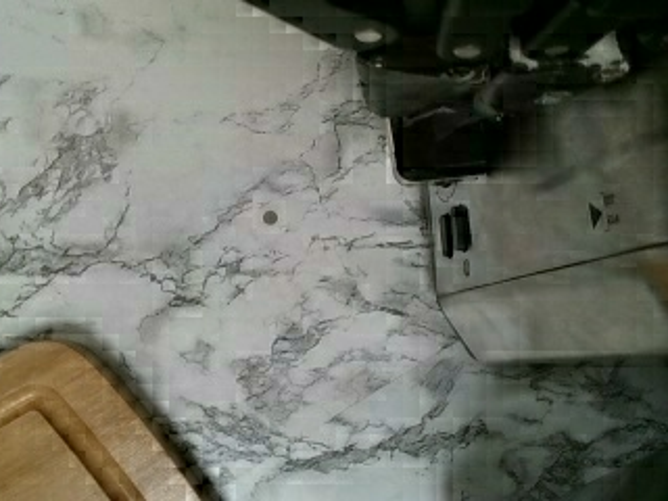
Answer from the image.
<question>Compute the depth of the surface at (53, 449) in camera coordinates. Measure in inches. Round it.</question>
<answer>Roughly 9 in.</answer>
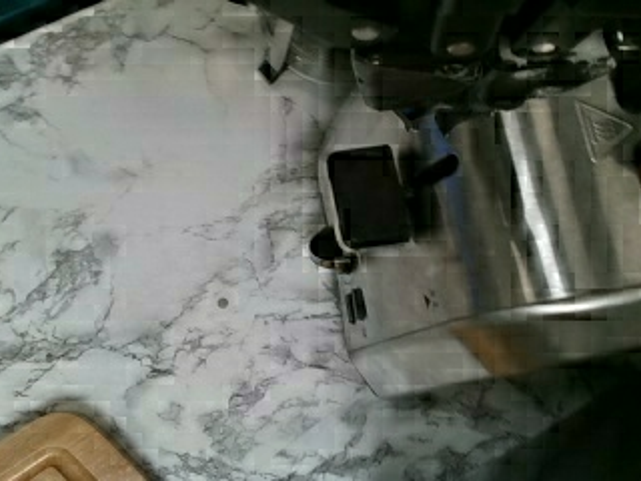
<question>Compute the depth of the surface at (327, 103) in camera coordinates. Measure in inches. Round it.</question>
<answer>Roughly 15 in.</answer>
